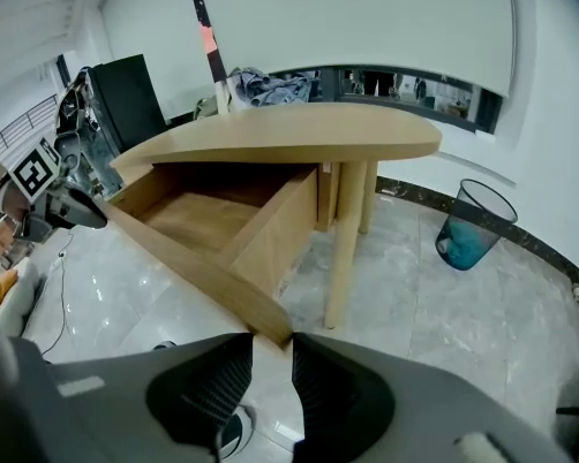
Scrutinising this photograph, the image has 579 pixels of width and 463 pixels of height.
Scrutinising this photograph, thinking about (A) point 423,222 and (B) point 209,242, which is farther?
(A) point 423,222

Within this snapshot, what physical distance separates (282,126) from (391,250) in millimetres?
581

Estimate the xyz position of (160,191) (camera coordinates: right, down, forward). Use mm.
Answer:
(-266, -89, 304)

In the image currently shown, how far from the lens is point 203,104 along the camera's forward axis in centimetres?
101.1

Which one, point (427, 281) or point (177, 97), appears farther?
point (177, 97)

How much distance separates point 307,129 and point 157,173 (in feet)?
1.038

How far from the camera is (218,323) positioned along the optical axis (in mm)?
449

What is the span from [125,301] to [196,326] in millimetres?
403

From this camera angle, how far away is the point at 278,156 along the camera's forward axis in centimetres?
14.1

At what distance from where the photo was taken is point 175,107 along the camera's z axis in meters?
1.328

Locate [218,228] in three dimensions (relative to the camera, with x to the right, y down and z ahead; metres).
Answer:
(-0.091, -0.005, 0.211)

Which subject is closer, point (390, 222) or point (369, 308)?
point (369, 308)

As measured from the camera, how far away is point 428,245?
1.936 ft

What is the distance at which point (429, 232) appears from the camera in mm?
641

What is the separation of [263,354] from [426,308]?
1.608ft

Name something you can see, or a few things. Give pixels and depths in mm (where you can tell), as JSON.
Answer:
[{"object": "blue waste bin", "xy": [473, 227]}, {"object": "table leg", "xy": [346, 244], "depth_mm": 264}]

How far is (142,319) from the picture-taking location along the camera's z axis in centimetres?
45.1

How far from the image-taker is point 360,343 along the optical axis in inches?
15.05
